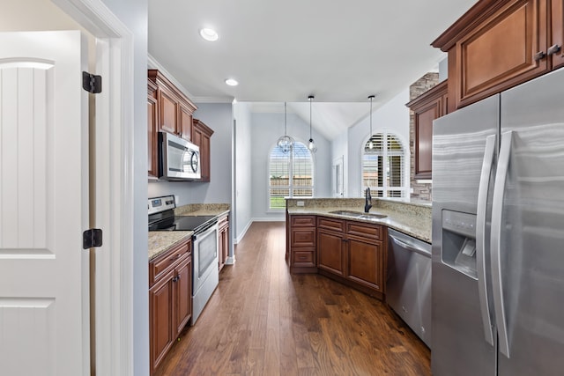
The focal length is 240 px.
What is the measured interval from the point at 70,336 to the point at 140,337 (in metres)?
0.29

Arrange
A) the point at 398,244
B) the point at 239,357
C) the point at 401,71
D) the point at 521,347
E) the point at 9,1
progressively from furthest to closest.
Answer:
the point at 401,71 → the point at 398,244 → the point at 239,357 → the point at 9,1 → the point at 521,347

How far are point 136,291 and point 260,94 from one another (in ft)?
10.3

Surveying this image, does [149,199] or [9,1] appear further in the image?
[149,199]

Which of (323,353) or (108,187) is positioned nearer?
(108,187)

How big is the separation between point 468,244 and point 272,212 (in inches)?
279

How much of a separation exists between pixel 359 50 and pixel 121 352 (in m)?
2.94

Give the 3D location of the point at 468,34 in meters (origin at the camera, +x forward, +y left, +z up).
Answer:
(1.34, -1.03, 0.85)

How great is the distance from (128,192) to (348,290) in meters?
2.71

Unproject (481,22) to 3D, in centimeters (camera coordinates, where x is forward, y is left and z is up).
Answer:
(125, -103, 86)

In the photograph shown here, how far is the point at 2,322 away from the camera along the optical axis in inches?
39.6

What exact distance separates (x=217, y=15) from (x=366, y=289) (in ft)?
10.2

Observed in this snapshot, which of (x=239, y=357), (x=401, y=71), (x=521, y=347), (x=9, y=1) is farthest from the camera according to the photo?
(x=401, y=71)

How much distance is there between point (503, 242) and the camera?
0.99m

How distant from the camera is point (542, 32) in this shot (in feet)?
3.22

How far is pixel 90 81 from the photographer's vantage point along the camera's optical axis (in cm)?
103

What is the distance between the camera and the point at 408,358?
180cm

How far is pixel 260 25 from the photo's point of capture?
2055mm

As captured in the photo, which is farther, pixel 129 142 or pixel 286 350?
pixel 286 350

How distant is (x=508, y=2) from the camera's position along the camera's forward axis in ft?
3.62

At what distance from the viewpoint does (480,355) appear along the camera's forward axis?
1.16m

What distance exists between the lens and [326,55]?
8.31 ft

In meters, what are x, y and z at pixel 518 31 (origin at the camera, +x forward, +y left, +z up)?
(1.07, -1.05, 0.70)
